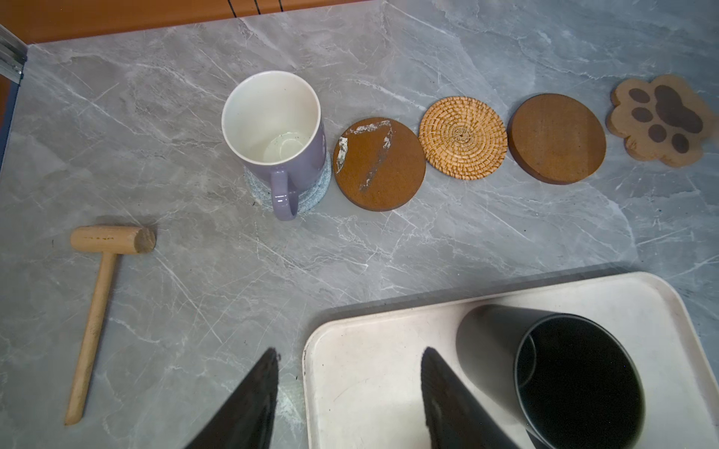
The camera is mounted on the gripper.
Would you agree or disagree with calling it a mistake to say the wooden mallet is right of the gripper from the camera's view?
agree
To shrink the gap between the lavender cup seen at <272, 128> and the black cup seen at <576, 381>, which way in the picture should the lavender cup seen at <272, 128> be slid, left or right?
right
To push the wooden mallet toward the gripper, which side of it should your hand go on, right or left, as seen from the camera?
left
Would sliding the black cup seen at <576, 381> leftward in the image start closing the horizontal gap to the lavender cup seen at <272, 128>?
yes
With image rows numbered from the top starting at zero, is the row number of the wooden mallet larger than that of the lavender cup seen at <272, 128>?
yes
